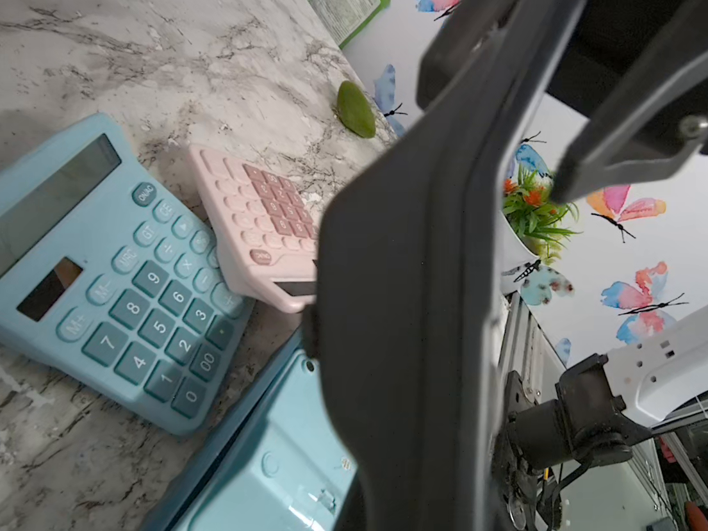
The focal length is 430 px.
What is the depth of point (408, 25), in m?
0.713
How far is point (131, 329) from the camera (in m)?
0.228
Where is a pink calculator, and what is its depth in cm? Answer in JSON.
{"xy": [264, 229], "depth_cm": 31.5}
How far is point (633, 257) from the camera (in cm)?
74.2
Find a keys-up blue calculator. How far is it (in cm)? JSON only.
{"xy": [72, 255], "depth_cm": 21.6}
